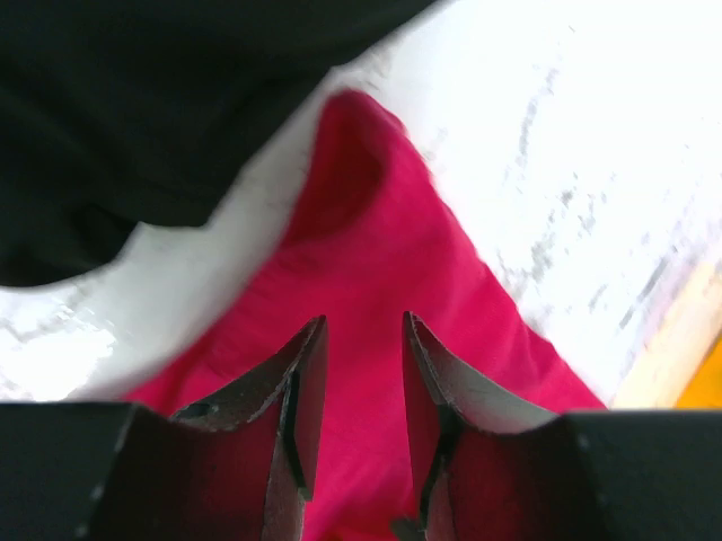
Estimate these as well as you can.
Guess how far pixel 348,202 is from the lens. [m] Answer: 0.15 metres.
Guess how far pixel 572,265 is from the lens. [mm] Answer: 292 millimetres.
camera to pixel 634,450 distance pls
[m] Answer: 0.03 metres.
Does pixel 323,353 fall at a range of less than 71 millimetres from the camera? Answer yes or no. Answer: No.
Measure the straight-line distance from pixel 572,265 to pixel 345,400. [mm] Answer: 185 millimetres.
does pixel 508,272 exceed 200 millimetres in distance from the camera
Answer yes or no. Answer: Yes.
